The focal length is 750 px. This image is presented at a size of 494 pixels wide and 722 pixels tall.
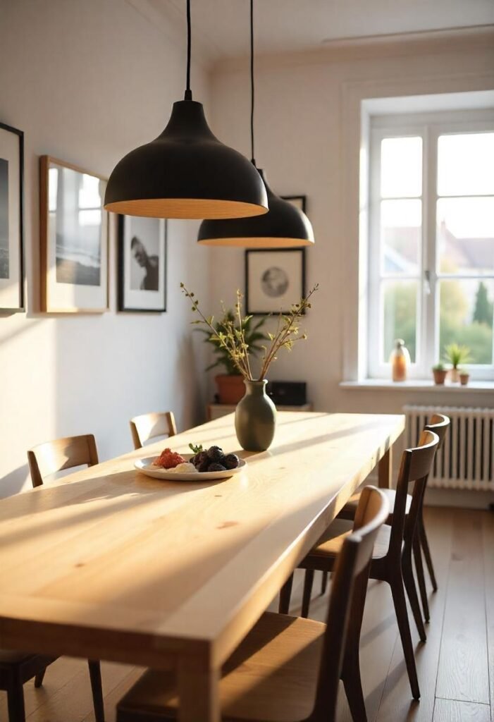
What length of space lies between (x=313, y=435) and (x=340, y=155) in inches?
101

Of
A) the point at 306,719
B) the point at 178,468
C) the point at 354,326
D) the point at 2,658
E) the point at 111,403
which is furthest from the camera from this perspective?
the point at 354,326

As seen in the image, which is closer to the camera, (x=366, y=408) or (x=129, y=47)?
(x=129, y=47)

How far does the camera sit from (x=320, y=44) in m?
4.83

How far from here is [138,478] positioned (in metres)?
2.25

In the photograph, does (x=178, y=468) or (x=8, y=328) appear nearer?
(x=178, y=468)

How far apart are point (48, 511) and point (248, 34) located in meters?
3.79

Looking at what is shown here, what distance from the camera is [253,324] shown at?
5.15 m

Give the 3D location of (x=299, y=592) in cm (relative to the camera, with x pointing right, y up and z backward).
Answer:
(24, -104, -338)

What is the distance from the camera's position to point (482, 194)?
16.8 feet

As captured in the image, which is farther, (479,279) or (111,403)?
(479,279)

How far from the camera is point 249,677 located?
5.30 feet

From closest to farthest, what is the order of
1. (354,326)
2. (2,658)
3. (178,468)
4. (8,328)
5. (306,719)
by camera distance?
(306,719)
(2,658)
(178,468)
(8,328)
(354,326)

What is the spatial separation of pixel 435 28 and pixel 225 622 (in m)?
4.33

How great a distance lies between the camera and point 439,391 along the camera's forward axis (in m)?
4.88

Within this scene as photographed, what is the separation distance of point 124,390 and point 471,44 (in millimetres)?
3046

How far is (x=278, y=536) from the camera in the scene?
64.2 inches

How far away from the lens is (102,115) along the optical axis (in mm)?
3697

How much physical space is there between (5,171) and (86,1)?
116 centimetres

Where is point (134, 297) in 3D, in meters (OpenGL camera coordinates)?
(-0.61, 0.34, -4.05)

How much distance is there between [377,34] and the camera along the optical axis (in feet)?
15.4

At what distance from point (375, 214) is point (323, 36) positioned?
1237 mm

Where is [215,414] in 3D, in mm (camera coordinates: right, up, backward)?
(-209, -350, -4953)
